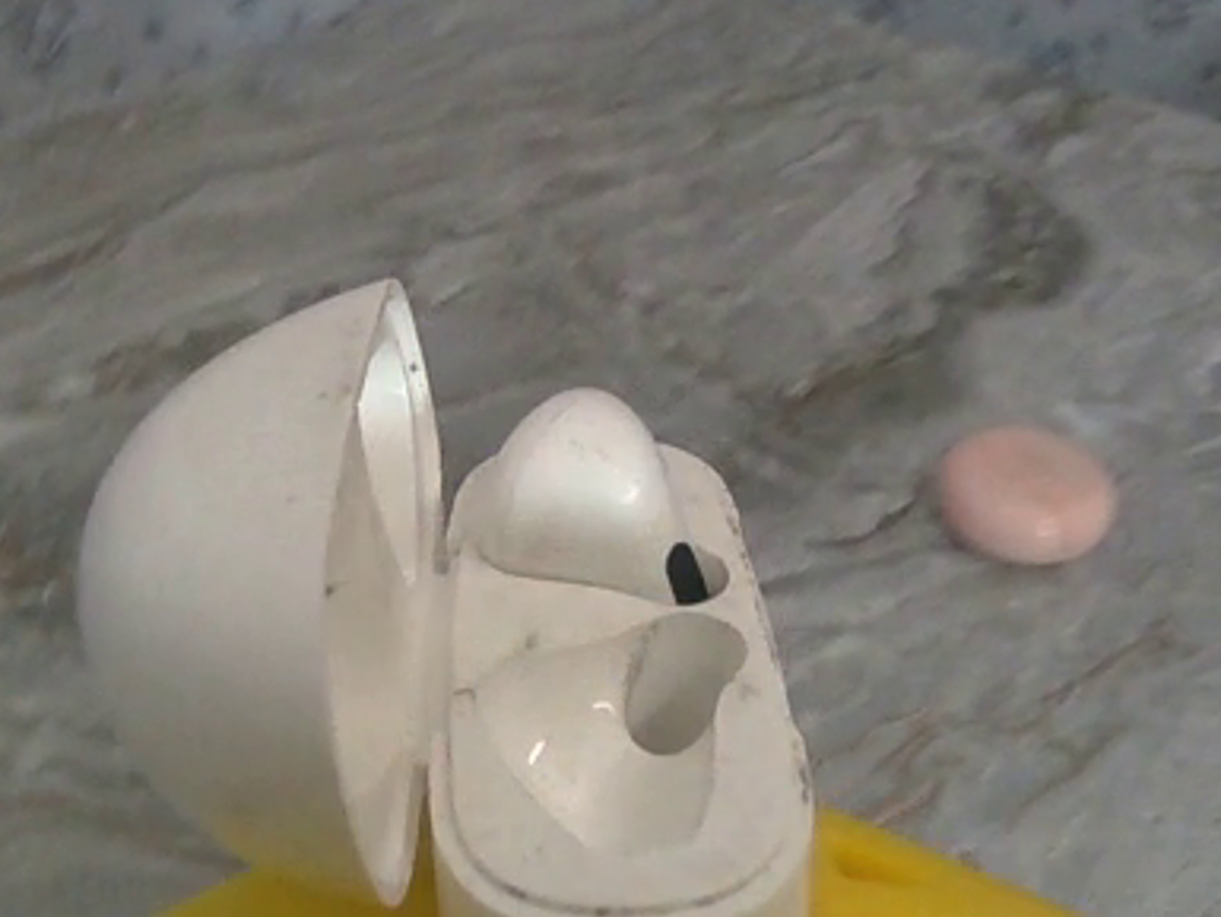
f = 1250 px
Q1. Does a 80 millimetres opening suffice to grasp the small pink round disc across its width? True or false?
A1. True.

Q2. what depth is the white earbud at (575, 509) at
A2. Approx. 80 millimetres.

Q3. How far does the camera sit from the small pink round disc?
A3. Approx. 351 millimetres.

Q4. Taking depth into account, what's the distance between the white earbud at (575, 509) and the open-lidded case at (540, 683)?
A4. Approx. 13 millimetres.

